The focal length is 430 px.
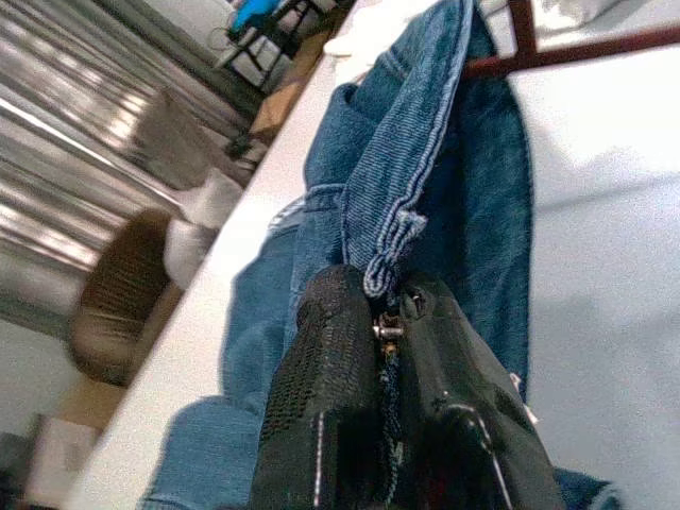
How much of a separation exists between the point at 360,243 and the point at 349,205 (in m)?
0.015

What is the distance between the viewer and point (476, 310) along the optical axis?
127mm

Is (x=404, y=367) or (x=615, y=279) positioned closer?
(x=404, y=367)

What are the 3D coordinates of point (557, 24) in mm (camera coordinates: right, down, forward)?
(123, -137, 254)

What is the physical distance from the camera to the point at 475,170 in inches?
5.18

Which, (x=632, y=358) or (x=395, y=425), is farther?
(x=632, y=358)

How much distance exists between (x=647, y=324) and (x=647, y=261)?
0.93 inches

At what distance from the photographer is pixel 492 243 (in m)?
0.127

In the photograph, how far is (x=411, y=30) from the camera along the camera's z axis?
0.136 meters

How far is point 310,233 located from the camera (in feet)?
0.437

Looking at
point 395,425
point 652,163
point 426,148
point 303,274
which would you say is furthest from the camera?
point 652,163

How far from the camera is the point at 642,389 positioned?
5.25 inches

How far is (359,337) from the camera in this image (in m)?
0.068

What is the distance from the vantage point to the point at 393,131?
0.108 meters

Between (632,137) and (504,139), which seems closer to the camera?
(504,139)

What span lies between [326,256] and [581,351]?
9.7 cm

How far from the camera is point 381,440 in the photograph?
63 mm

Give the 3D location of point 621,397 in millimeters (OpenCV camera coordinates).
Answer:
(85, 44, 136)

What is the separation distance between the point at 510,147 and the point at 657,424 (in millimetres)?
91

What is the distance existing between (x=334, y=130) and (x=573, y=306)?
0.108 meters

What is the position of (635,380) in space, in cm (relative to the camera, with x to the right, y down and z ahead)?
(9.0, 3.9, 13.6)

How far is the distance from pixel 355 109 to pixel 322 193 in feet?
0.124

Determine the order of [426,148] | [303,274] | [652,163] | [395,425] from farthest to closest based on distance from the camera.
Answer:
1. [652,163]
2. [303,274]
3. [426,148]
4. [395,425]
